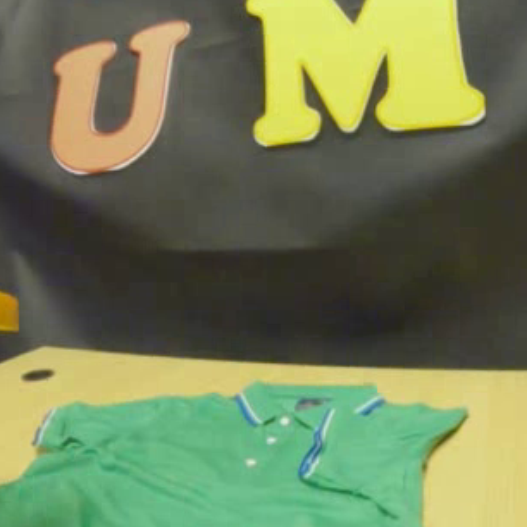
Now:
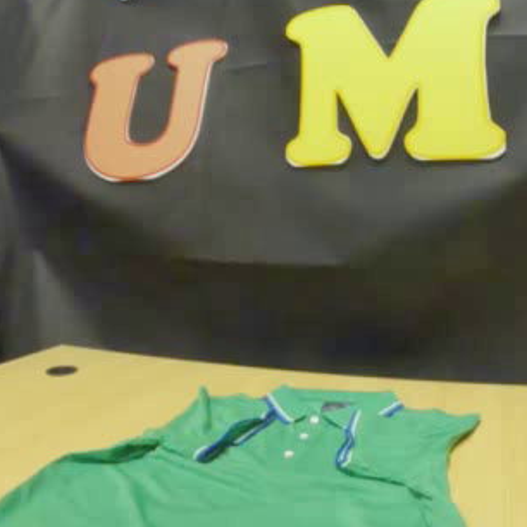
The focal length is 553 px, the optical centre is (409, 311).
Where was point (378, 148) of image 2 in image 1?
[348, 121]
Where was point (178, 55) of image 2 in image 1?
[140, 40]
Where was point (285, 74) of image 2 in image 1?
[248, 50]
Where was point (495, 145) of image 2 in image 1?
[473, 109]
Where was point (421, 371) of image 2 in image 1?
[410, 359]
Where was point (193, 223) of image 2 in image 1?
[165, 212]
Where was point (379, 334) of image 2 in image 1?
[363, 322]
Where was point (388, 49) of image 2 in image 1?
[353, 14]
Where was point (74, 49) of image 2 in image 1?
[39, 43]
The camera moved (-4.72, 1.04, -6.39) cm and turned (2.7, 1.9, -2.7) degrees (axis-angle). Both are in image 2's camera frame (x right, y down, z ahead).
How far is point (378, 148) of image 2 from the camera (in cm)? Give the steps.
In image 1: (348, 121)
Lens distortion: too large to triangulate
Estimated depth ≈ 77.1 cm
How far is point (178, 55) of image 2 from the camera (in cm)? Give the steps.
In image 1: (140, 40)
Lens distortion: too large to triangulate
Estimated depth ≈ 84.6 cm
